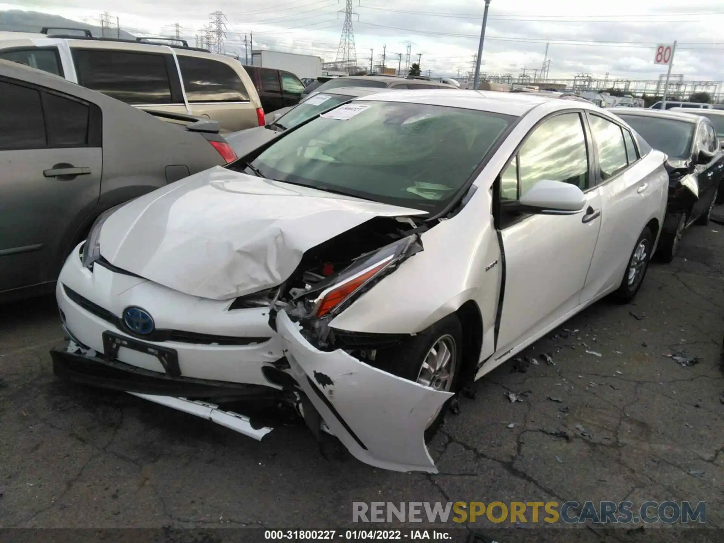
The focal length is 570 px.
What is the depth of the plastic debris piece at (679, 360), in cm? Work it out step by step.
Opposite edges: (665, 354), (697, 363)
Real size ≈ 23.8 cm
Size in pixels = √((697 − 665)² + (363 − 354)²) = 33 px
Distance = focal length × real size ÷ size in pixels = 570 × 23.8 ÷ 33 = 411.1 cm
